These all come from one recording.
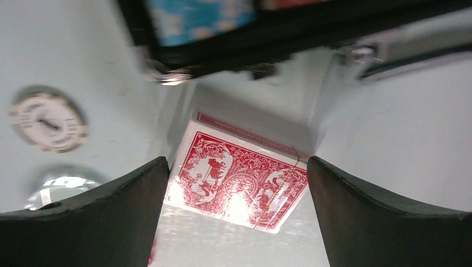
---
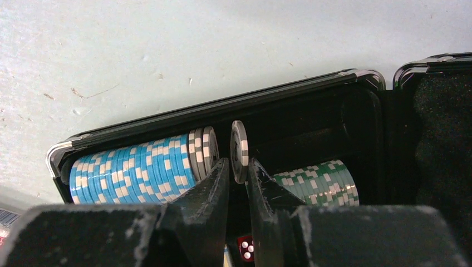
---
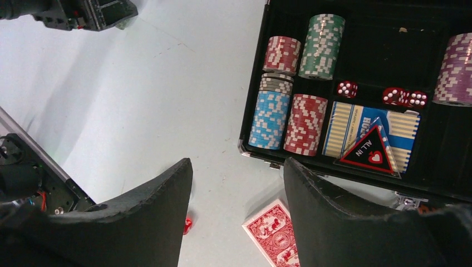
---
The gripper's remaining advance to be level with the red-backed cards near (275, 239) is one centimetre.
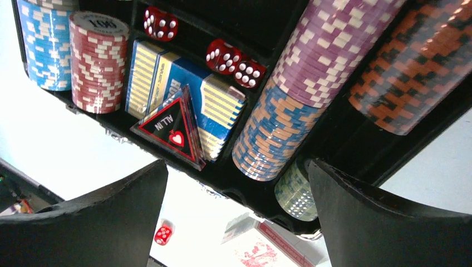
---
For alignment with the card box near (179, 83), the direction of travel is left.
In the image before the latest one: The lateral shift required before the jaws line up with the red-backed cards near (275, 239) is five centimetres right.
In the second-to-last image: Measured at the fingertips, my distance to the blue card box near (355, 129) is nineteen centimetres.
